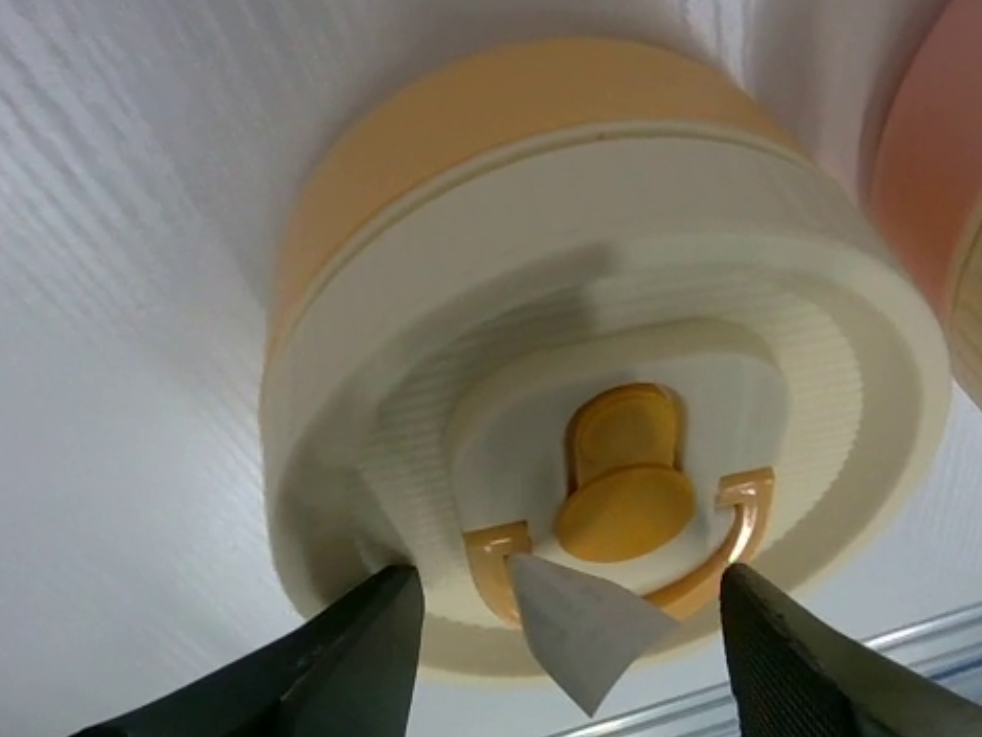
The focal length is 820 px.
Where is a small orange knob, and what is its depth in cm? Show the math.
Location: (625, 482)
Edges: (570, 473), (681, 473)
Apparent span = 681 − 570 = 111 px
Physical span ≈ 1.8 cm
Distance = focal length × physical span / apparent span = 820 × 1.8 / 111 = 13.3 cm
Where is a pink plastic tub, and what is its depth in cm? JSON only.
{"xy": [966, 137], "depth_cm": 13.8}
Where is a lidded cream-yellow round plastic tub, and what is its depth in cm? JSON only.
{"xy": [465, 158], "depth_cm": 10.9}
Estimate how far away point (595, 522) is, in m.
0.131
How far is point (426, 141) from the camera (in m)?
0.119
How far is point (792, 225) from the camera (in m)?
0.104
